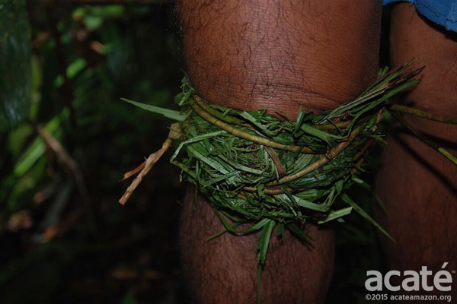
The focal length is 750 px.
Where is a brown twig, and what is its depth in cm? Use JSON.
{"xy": [246, 134], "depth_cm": 46.2}
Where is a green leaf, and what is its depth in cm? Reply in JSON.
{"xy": [160, 110], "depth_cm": 52.3}
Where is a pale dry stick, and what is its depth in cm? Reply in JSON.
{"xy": [151, 162], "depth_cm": 51.6}
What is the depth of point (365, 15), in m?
0.472
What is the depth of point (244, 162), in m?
0.468
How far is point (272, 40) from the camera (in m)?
0.458
